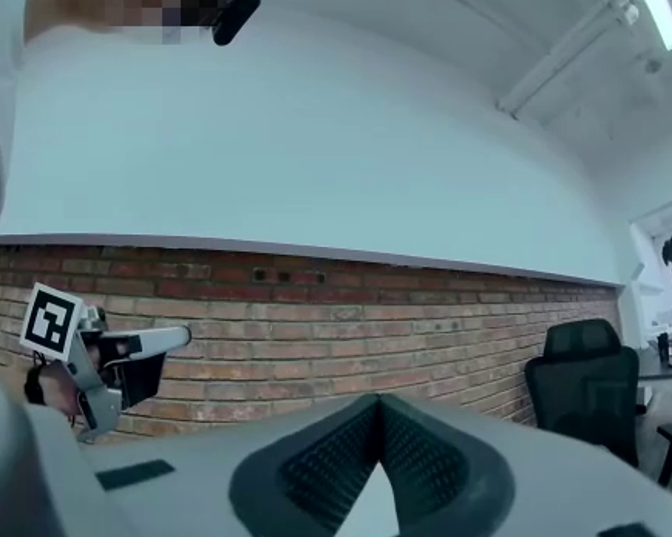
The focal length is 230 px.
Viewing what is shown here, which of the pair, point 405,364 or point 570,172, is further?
point 570,172

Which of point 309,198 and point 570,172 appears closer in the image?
point 309,198

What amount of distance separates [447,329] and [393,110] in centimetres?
97.5

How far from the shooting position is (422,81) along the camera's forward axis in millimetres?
1067

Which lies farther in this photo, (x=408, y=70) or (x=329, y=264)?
(x=408, y=70)

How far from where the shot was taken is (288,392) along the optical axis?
642 millimetres

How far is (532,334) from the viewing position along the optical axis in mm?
895

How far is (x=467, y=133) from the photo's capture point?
101.0 centimetres

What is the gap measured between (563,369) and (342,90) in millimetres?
1544

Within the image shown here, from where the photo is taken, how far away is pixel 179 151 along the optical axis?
65.8 centimetres

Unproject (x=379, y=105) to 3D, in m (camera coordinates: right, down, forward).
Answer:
(0.163, -0.721, 0.898)

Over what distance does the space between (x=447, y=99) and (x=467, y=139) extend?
1.064 feet

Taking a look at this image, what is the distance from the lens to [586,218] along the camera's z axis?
1.184 metres

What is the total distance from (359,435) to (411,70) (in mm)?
1637

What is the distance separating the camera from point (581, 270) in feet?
3.162

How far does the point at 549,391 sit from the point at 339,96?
5.052 ft

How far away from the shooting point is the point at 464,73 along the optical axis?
1.279m

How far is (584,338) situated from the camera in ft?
2.031

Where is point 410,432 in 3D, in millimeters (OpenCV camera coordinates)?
(27, 67, 79)

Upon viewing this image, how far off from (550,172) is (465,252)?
1.329 meters

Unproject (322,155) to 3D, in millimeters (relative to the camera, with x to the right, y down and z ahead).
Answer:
(-56, -379, 748)

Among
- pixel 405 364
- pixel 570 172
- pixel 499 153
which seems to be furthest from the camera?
pixel 570 172

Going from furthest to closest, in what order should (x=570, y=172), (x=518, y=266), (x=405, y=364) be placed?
1. (x=570, y=172)
2. (x=518, y=266)
3. (x=405, y=364)
